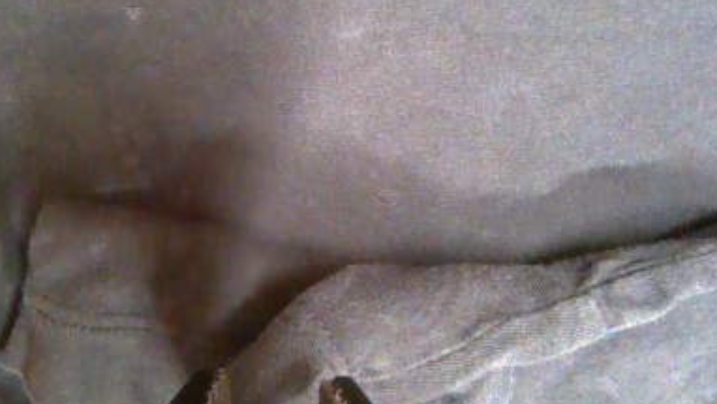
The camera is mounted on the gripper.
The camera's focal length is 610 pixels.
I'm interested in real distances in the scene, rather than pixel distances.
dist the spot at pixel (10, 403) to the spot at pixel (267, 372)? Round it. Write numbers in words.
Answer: six centimetres
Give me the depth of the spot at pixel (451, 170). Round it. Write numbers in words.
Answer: fifteen centimetres
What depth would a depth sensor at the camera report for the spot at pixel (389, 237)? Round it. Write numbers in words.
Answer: fifteen centimetres
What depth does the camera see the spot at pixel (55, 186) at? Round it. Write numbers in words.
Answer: thirteen centimetres
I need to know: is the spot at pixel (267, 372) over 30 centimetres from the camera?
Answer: no
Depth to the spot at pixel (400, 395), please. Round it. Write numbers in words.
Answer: fifteen centimetres
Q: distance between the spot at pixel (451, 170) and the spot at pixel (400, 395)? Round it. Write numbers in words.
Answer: six centimetres
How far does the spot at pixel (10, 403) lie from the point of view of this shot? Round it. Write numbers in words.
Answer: fourteen centimetres
